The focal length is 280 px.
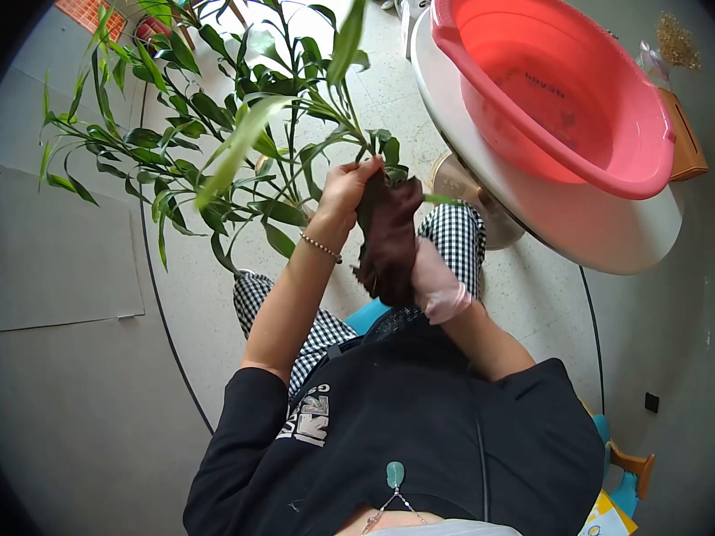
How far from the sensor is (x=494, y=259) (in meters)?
1.017

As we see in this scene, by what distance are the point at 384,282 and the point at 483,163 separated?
19.9cm

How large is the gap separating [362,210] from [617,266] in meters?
0.417

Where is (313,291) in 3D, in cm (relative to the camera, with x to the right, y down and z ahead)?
(-5.4, 2.8, 33.0)

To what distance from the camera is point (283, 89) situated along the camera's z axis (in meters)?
0.461

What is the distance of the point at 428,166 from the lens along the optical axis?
1.074 metres

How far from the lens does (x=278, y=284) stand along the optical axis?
1.057 ft

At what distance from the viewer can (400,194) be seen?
361 mm

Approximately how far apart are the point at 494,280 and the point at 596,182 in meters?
0.933

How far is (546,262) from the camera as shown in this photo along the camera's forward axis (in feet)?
3.222

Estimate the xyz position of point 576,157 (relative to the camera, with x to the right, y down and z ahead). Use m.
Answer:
(0.174, -0.091, 0.155)

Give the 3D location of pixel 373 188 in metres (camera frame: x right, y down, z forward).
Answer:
(0.021, -0.103, 0.347)

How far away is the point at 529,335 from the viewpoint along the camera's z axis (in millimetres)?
976

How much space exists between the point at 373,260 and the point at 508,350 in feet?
0.698

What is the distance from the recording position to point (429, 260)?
0.310 meters

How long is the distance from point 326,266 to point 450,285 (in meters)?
0.150

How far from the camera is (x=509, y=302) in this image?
1002mm
